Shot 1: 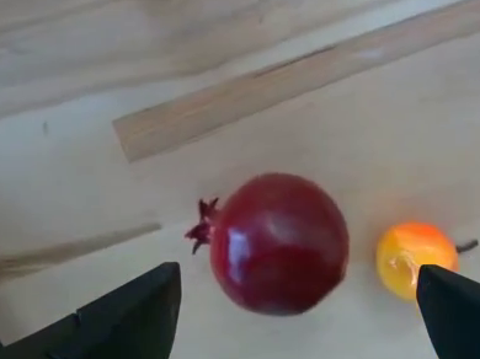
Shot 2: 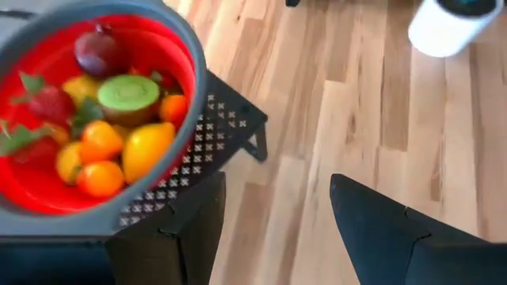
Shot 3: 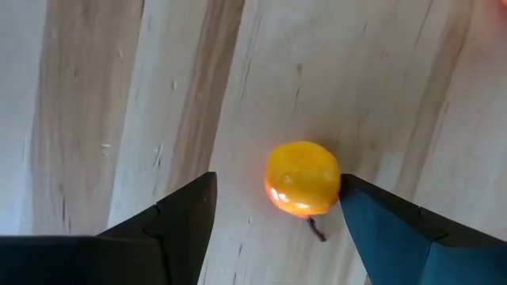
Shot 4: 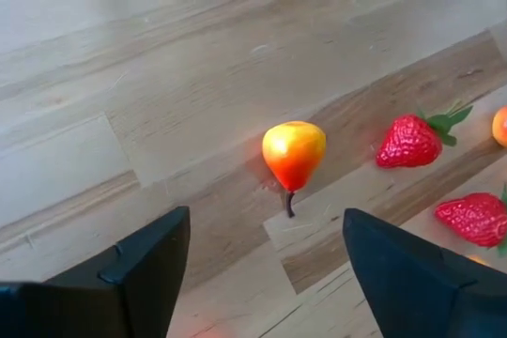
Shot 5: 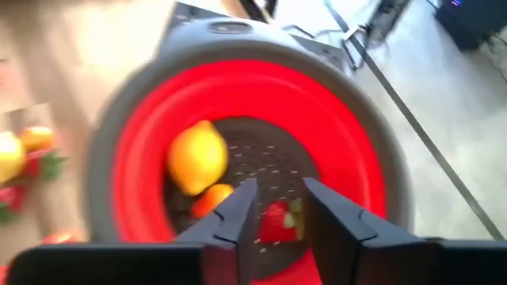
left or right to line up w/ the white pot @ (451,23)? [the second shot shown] Right
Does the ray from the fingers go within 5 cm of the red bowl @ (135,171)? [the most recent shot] No
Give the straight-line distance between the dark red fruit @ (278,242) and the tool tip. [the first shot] 1.5 cm
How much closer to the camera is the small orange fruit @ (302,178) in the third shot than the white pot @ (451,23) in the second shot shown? 26.9 cm
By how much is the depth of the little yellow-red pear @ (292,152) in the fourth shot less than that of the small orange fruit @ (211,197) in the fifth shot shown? 3.5 cm
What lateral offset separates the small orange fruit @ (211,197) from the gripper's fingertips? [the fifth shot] Left: 4.6 cm
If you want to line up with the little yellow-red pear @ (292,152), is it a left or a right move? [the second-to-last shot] Right
